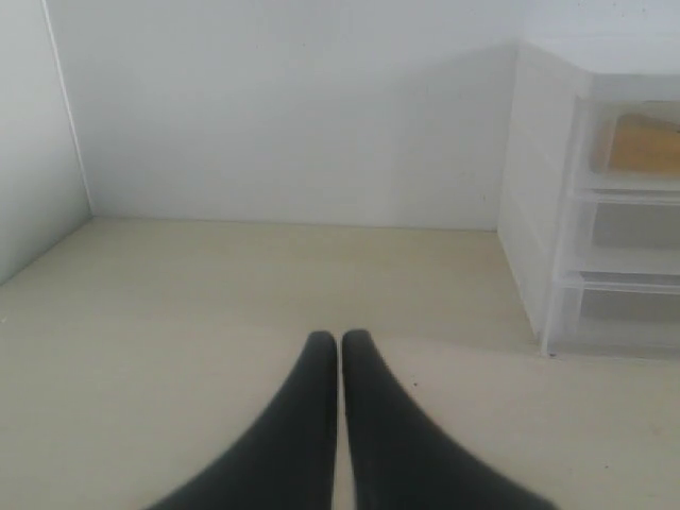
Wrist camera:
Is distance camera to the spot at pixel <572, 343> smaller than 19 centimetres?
No
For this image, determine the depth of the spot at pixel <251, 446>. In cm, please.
7.2
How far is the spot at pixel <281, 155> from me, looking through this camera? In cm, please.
63.1
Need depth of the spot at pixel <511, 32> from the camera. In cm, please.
54.4
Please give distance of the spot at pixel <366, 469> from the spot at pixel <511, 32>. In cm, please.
55.9
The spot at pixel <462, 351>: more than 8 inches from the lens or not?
Yes
